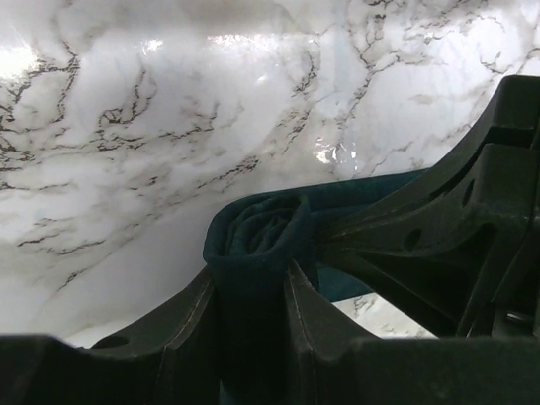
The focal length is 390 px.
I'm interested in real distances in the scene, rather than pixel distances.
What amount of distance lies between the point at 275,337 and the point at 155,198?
0.077 metres

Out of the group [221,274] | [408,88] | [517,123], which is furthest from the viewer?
[408,88]

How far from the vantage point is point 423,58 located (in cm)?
21.9

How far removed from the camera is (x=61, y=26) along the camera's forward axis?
0.444 ft

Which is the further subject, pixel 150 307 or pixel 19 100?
pixel 150 307

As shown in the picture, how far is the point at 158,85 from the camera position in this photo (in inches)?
6.09

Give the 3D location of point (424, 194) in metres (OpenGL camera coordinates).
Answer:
(0.053, 0.003, -0.134)

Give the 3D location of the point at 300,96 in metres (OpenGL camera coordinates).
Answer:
(0.014, 0.050, -0.186)

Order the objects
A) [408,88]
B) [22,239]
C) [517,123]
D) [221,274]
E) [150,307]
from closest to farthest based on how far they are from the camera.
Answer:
[517,123] < [221,274] < [22,239] < [150,307] < [408,88]

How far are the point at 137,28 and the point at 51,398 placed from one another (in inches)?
5.58

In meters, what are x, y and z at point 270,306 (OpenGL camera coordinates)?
(0.000, -0.033, -0.122)

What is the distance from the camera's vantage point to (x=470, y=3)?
228mm

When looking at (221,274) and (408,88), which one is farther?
(408,88)

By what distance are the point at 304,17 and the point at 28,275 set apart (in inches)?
6.27

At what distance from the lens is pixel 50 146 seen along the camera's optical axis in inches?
5.55

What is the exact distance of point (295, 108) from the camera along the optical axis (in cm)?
18.7

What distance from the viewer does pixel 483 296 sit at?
0.115 meters

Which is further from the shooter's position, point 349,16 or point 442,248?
point 349,16

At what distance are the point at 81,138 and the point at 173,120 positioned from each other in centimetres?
3.6

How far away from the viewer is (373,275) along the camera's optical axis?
177mm

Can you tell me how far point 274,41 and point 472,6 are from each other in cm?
13.5

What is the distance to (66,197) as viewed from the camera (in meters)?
0.147

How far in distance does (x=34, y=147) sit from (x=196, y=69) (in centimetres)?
6.8
